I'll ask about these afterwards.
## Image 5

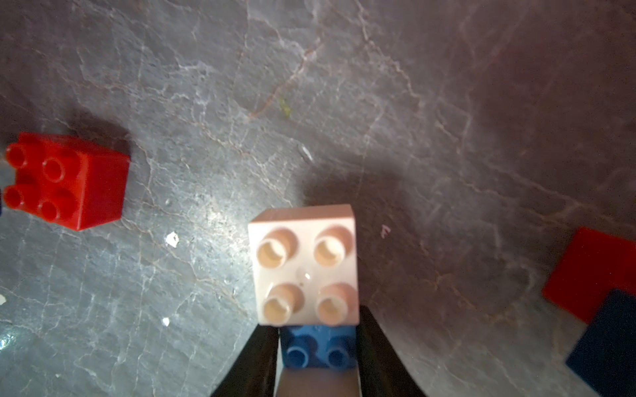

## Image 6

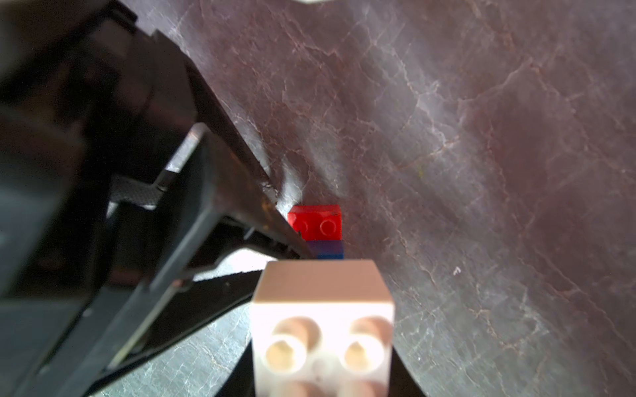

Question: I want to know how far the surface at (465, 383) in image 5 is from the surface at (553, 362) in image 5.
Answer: roughly 4.0 cm

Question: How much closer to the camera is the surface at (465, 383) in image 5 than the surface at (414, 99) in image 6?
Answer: 2.7 cm

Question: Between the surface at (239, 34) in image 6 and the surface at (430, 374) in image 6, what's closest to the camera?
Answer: the surface at (239, 34) in image 6

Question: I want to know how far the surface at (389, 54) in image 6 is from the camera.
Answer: roughly 13.3 cm

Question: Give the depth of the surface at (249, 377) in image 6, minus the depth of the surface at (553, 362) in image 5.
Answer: -4.3 cm

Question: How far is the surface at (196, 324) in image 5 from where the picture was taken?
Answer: roughly 11.8 cm

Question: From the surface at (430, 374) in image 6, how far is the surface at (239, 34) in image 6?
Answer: roughly 25.1 cm

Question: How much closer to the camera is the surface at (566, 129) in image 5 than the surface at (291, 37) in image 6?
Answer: 4.6 cm

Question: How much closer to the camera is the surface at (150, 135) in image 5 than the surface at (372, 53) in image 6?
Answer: 2.8 cm

